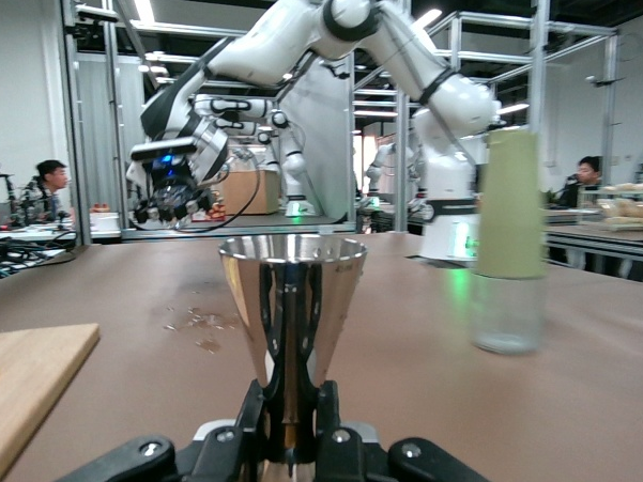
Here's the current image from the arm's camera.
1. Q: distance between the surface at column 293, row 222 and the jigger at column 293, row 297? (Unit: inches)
The distance is about 92.8 in.
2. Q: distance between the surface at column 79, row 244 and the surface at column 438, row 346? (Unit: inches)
The distance is about 52.2 in.
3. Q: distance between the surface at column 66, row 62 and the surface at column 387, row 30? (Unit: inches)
The distance is about 42.6 in.
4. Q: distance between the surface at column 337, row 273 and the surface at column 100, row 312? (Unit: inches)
The distance is about 24.4 in.
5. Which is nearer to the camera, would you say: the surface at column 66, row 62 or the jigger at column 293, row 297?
It's the jigger at column 293, row 297.
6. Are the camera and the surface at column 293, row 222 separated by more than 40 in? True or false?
True
